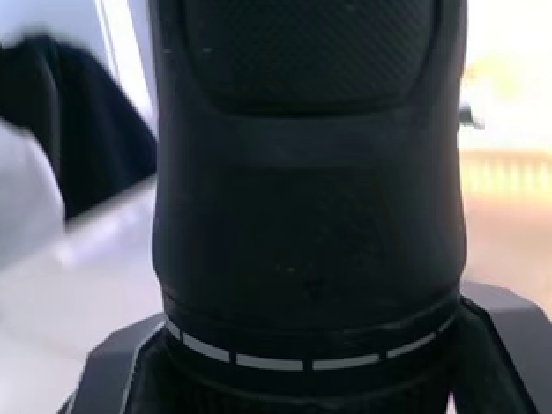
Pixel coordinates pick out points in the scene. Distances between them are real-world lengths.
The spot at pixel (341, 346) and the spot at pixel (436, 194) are 1.9 cm apart.
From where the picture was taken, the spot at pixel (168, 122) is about 7.4 cm away.
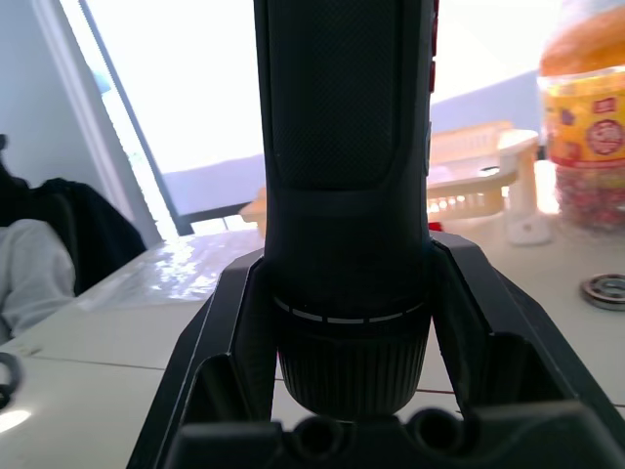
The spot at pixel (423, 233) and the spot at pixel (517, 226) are 40.9 cm apart.
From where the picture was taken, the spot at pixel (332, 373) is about 8.4 cm away.
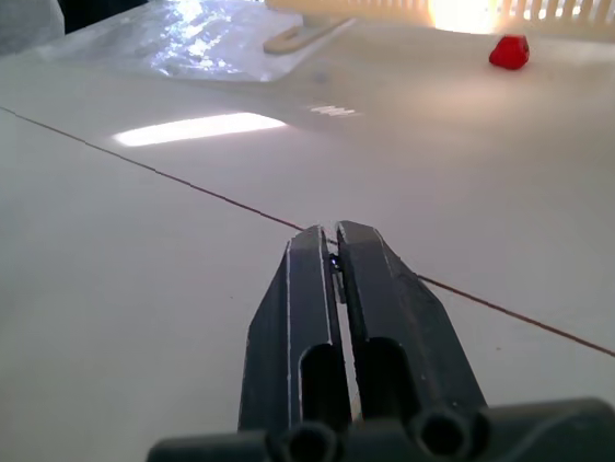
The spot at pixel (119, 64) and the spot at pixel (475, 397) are 49.0 cm apart.
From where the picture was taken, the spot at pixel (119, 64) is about 44.7 cm away.
